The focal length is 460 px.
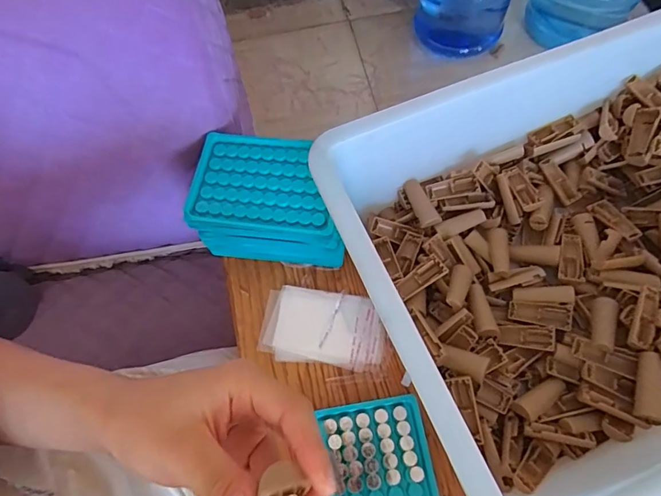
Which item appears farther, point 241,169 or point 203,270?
point 203,270

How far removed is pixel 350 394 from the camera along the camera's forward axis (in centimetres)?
40.5

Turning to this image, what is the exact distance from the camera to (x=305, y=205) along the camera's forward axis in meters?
0.402

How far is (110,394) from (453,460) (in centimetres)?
20.0

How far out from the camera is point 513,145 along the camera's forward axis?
451 mm

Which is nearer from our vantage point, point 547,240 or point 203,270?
point 547,240

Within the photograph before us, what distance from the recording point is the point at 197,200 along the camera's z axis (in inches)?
16.19

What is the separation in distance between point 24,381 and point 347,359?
9.74 inches

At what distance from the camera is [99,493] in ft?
1.071

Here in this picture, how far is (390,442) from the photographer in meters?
0.374

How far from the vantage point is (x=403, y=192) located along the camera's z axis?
44.7cm

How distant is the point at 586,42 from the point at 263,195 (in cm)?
31.0

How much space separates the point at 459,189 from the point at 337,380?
21.4cm

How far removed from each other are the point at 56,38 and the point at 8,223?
0.231 meters

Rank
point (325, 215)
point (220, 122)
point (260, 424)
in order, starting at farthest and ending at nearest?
1. point (220, 122)
2. point (325, 215)
3. point (260, 424)

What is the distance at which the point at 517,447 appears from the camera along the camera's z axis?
353 millimetres

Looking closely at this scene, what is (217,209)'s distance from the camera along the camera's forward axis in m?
0.405

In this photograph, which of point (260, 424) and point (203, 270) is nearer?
point (260, 424)

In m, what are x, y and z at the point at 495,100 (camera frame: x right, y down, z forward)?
(0.145, -0.130, 0.404)

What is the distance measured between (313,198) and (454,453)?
22.8 cm

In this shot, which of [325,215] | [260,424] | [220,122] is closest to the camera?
[260,424]

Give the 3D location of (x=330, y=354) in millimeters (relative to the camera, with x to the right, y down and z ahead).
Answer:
(0, 97, 420)

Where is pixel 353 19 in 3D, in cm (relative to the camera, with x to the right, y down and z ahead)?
(6.4, -65.0, 130.7)
